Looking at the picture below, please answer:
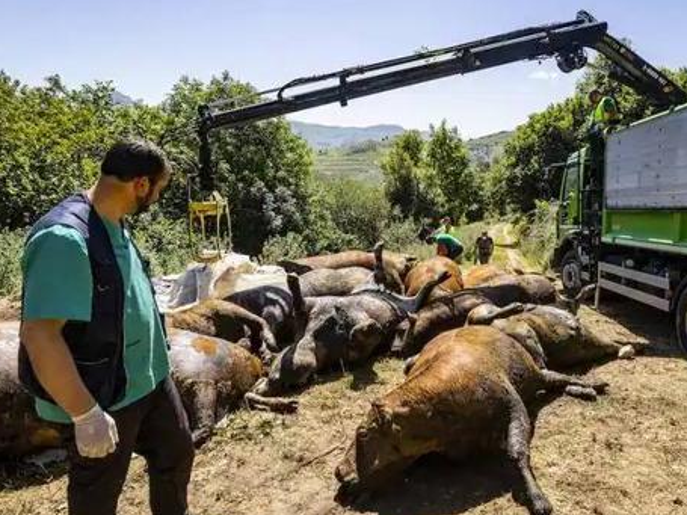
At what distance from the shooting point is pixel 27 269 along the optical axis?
7.41ft

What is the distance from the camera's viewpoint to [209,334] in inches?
247

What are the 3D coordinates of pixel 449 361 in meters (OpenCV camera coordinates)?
(0.78, 0.77, 3.95)

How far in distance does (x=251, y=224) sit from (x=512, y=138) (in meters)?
14.3

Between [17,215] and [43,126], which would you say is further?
[43,126]

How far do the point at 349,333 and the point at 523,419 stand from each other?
2.75 metres

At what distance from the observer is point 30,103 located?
80.1 ft

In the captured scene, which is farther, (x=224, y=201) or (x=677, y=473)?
(x=224, y=201)

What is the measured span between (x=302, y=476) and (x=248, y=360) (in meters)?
1.78

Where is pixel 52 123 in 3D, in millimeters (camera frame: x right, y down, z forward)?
(-10541, -4832, 20564)

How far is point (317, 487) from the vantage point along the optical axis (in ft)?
12.4

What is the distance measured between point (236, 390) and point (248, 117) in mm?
5670

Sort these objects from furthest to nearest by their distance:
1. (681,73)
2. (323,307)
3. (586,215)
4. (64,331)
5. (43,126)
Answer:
1. (681,73)
2. (43,126)
3. (586,215)
4. (323,307)
5. (64,331)

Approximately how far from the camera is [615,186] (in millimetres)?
8409

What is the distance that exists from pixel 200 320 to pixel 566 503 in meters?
4.36

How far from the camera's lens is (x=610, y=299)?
378 inches

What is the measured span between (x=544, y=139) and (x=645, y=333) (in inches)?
816

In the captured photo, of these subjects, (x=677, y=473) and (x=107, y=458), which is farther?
(x=677, y=473)

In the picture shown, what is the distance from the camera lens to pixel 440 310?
6.84 meters

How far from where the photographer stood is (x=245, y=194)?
25810 millimetres

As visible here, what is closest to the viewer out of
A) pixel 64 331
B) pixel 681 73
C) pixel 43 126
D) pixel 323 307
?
pixel 64 331

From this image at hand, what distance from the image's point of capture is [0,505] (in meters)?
3.70

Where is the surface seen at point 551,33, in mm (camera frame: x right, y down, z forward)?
(3331, -3551, 8851)
